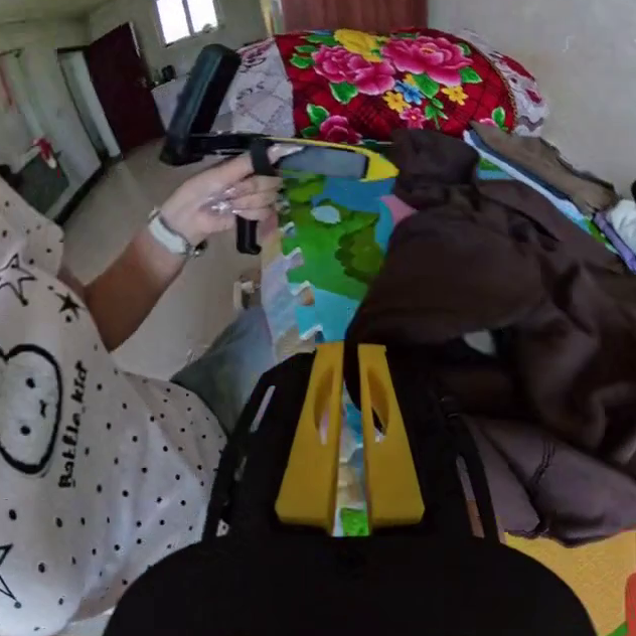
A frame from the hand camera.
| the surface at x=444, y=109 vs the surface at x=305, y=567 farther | The surface at x=444, y=109. |
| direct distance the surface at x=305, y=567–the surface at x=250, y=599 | 13 mm. |
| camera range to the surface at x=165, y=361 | 1393 mm. |
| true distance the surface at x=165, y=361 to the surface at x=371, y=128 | 1399 mm. |
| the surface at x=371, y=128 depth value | 758 mm. |
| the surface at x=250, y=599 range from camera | 35 mm. |
